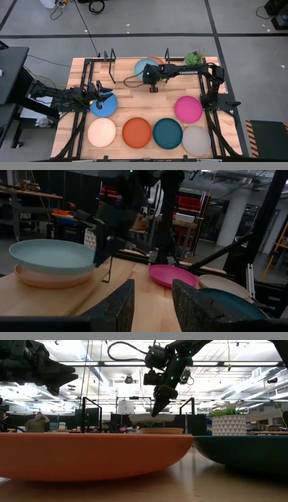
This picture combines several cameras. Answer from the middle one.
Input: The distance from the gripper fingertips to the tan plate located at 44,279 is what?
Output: Approximately 12.3in.
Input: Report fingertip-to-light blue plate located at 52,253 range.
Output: Approximately 16.8in.
